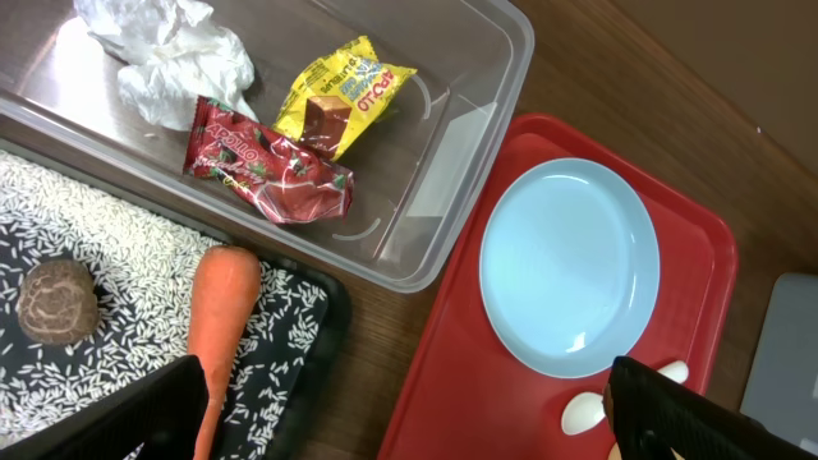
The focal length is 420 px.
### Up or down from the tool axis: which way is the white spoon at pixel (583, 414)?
Down.

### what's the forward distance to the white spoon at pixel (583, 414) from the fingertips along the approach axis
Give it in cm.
About 18 centimeters.

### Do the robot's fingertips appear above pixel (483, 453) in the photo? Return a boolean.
True.

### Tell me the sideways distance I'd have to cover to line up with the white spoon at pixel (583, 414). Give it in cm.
15 centimeters to the right.

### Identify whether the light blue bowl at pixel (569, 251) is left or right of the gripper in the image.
Right.

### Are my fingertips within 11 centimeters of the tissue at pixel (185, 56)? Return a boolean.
False

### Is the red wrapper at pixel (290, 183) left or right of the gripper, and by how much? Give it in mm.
74 millimeters to the left.

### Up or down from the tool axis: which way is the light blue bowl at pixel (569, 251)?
Down.

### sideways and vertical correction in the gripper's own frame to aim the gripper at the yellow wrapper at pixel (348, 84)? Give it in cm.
4 centimeters to the left; 4 centimeters up.

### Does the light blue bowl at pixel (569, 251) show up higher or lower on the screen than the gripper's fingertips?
Higher.

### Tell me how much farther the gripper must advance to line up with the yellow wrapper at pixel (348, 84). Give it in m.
About 0.22 meters.

